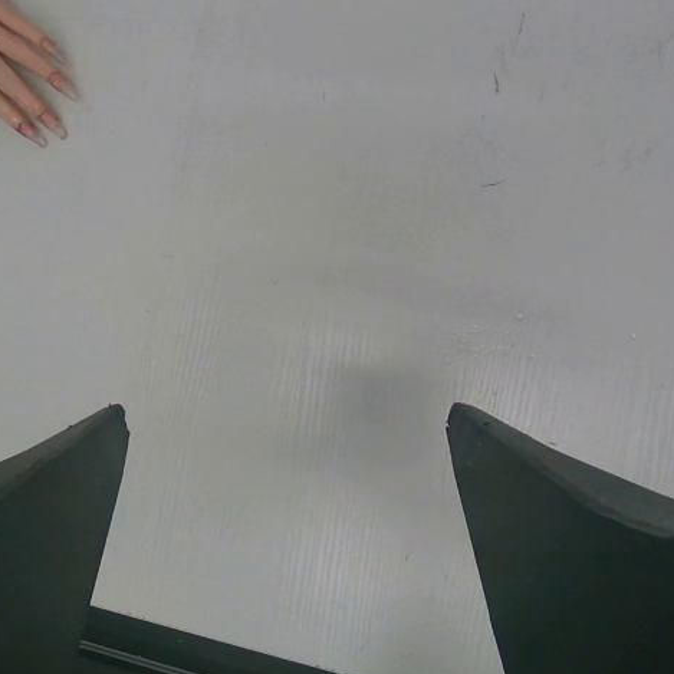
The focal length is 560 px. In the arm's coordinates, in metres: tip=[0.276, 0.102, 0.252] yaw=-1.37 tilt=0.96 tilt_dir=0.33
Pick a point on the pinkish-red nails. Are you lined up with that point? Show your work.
Pinkish-red nails: at (53, 121)
Going straight down, the gripper lands at: (358, 398)
Error right in the picture ≈ -0.229 m
Error up in the picture ≈ 0.214 m
Picture right, in the arm's axes = (cos(yaw), sin(yaw)) = (cos(-1.37), sin(-1.37)) = (0.199, -0.980)
Picture up, in the arm's axes = (-sin(yaw), cos(yaw)) = (0.980, 0.199)
Move = error right · picture right + error up · picture up = -0.229 · (0.199, -0.980) + 0.214 · (0.980, 0.199) = (0.164, 0.267) m
New position = tip + move = (0.276, 0.102) + (0.164, 0.267) = (0.440, 0.369) m
Length of the move = √(0.164² + 0.267²) = 0.313 m
Lined up (within 0.02 m)? 0.313 ≥ 0.02, so no
